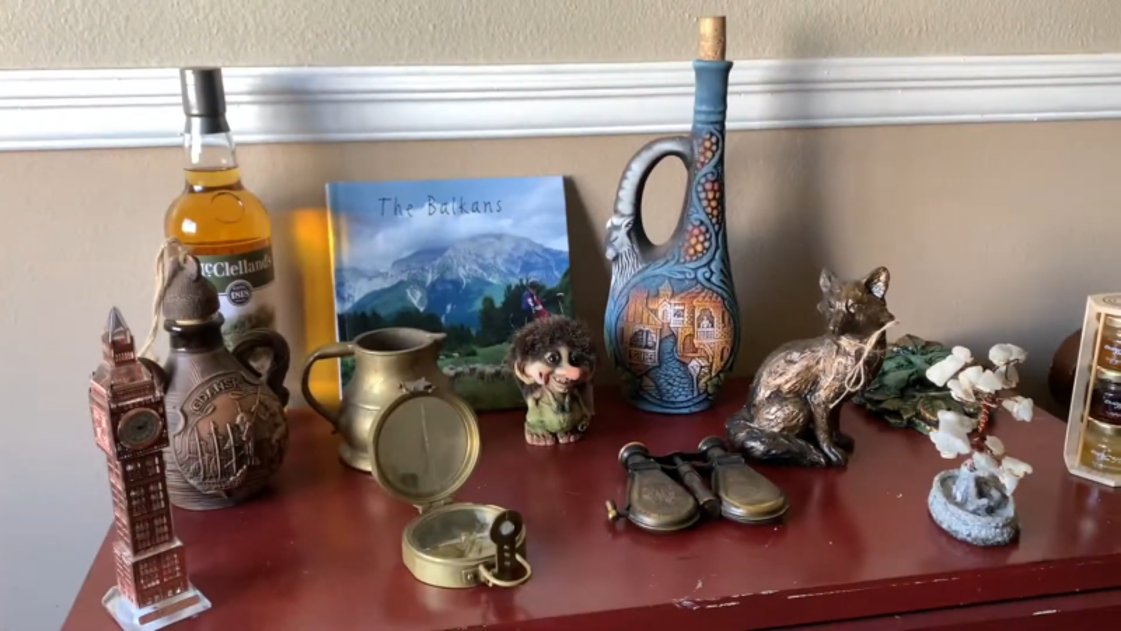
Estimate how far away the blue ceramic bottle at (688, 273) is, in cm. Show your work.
Endpoints: (701, 19), (701, 411)
Real span ~ 37.2 cm
Span in the image = 411 - 19 = 392 px
Focal length ~ 960 px
Depth = focal length * real span / span in the image = 960 * 37.2 / 392 = 91.1 cm
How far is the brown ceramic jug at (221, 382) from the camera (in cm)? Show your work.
Endpoints: (190, 254), (190, 510)
Real span ~ 19.7 cm
Span in the image = 510 - 254 = 256 px
Depth = focal length * real span / span in the image = 960 * 19.7 / 256 = 73.9 cm
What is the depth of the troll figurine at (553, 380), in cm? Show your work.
Endpoints: (552, 314), (552, 444)
Real span ~ 11.5 cm
Span in the image = 444 - 314 = 130 px
Depth = focal length * real span / span in the image = 960 * 11.5 / 130 = 84.9 cm
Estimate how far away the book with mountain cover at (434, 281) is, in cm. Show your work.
Endpoints: (333, 295), (572, 295)
Real span ~ 24.2 cm
Span in the image = 572 - 333 = 239 px
Depth = focal length * real span / span in the image = 960 * 24.2 / 239 = 97.2 cm
